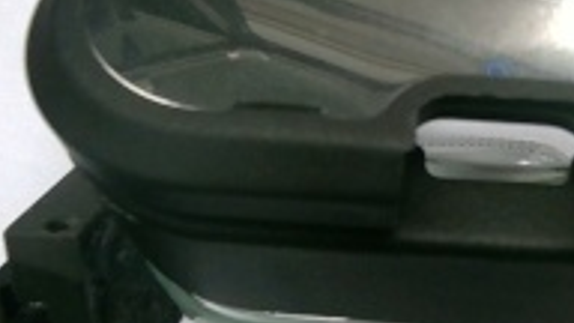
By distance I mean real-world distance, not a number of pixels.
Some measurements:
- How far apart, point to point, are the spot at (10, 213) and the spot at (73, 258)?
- My estimate is 11 centimeters.
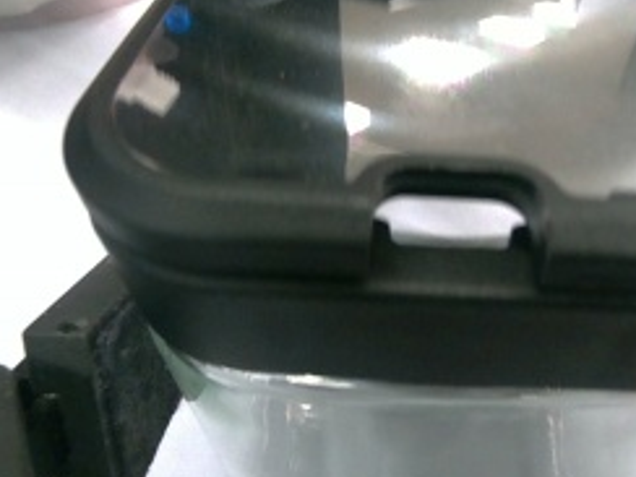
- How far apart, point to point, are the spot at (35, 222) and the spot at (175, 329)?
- My estimate is 14 centimeters.
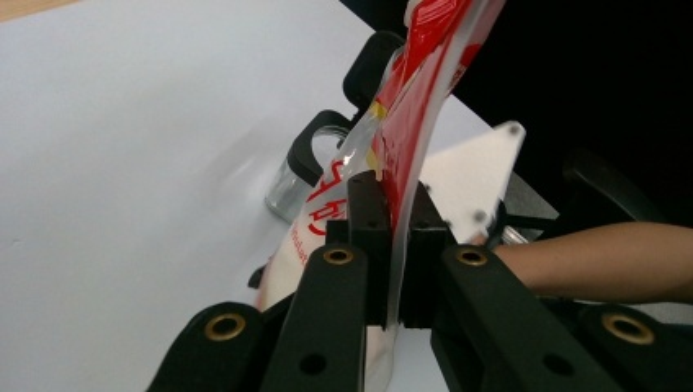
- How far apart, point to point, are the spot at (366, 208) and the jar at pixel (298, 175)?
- My estimate is 19 centimeters.
